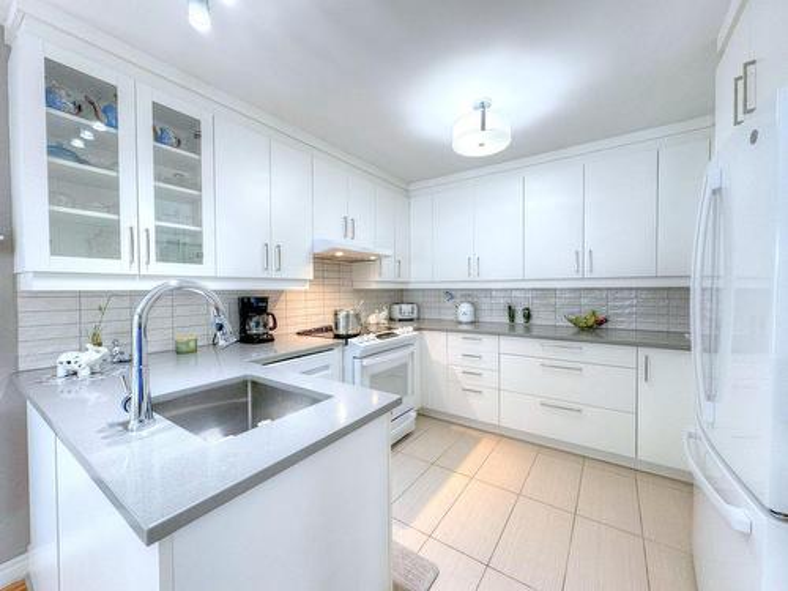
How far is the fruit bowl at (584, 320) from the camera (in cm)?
253.3
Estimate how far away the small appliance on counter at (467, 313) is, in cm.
313.1
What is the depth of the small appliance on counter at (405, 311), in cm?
343.8
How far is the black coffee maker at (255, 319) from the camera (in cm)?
212.5
